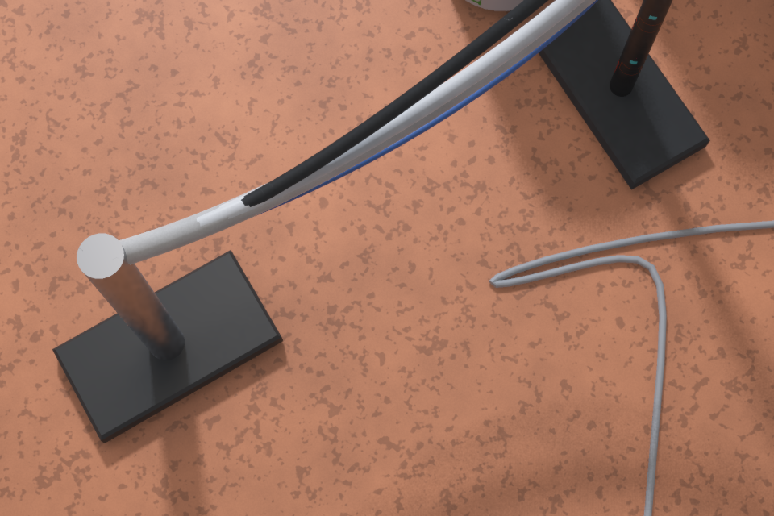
how about the spot at (182,506), is it farther than 60 cm from the camera
Reply YES or NO. YES.
What depth does the camera see the spot at (567,41) at? Answer in a sentence. In camera coordinates, the spot at (567,41) has a depth of 81 cm.
How far into the scene is the spot at (211,309), counting from the camera? Answer in a sentence. The camera sees the spot at (211,309) at a depth of 76 cm.
At what distance from the camera does the spot at (154,394) appear? Answer in a sentence. Relative to the camera, the spot at (154,394) sits at a depth of 74 cm.
Give me the direct distance from the spot at (622,390) to the spot at (154,394). Answer in a sentence. distance from the spot at (622,390) to the spot at (154,394) is roughly 27 cm
Work out how far the spot at (622,390) is from the camera's viewpoint. Answer in a sentence. The depth of the spot at (622,390) is 76 cm.
How far into the scene is the spot at (525,281), counting from the camera? Answer in a sentence. The camera sees the spot at (525,281) at a depth of 77 cm.
depth of the spot at (174,456)
Answer in a sentence. The spot at (174,456) sits 75 cm from the camera.
